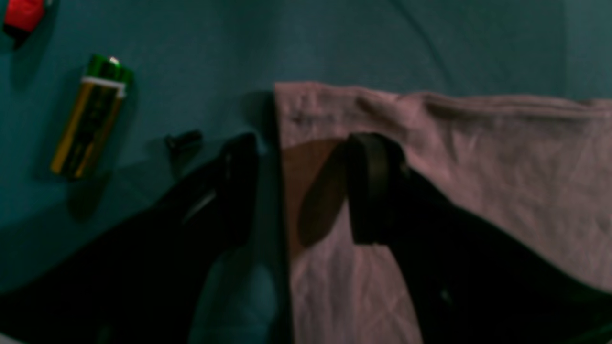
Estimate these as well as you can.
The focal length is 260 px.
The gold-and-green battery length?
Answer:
Approximately 2.1 inches
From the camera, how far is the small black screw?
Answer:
Approximately 4.3 inches
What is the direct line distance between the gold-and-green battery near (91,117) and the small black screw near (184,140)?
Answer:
Approximately 1.4 inches
